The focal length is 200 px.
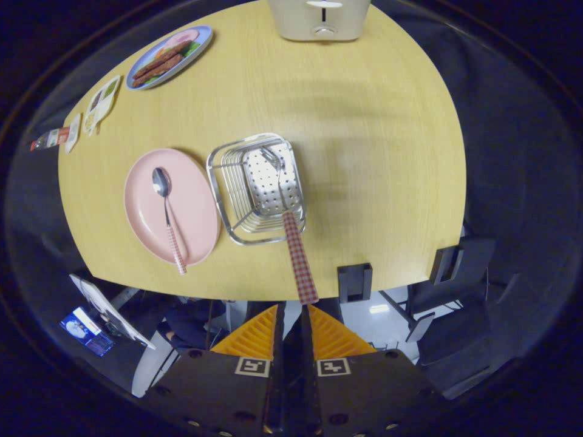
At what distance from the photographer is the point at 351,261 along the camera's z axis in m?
0.283

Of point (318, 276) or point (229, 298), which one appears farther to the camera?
point (229, 298)

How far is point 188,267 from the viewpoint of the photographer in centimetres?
31.6

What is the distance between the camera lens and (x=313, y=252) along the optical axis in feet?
0.928

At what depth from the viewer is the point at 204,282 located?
32.4cm

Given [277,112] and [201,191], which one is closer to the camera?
[277,112]

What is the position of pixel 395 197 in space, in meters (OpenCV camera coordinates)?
(0.144, -0.034, 0.245)

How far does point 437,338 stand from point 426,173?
0.808 meters

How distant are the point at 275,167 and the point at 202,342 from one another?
1072 mm

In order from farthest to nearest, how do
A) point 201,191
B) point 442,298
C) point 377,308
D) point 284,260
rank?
point 377,308 > point 442,298 > point 284,260 > point 201,191

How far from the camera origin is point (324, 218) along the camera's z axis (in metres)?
0.264

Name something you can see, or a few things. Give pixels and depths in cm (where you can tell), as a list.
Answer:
- spoon (168,212): 27.9 cm
- wire cutlery holder (255,188)
- fork (294,243): 14.1 cm

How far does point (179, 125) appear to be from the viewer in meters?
0.233

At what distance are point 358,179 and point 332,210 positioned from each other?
60mm

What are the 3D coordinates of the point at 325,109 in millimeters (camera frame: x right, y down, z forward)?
(42, -162, 213)

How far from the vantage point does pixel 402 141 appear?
0.216m

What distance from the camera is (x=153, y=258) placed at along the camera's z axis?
322 mm

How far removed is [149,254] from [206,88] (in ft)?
1.209
